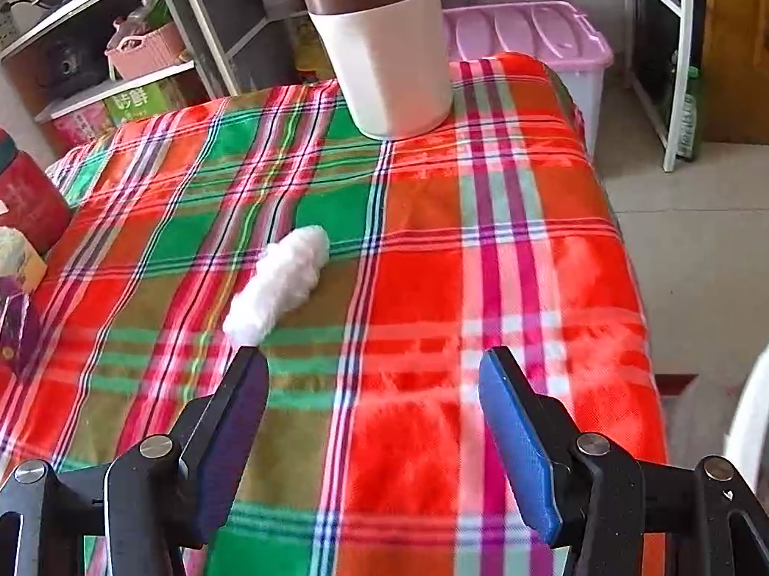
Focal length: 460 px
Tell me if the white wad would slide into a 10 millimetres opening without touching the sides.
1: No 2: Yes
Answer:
1: No
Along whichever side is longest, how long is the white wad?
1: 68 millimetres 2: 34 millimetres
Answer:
1: 68 millimetres
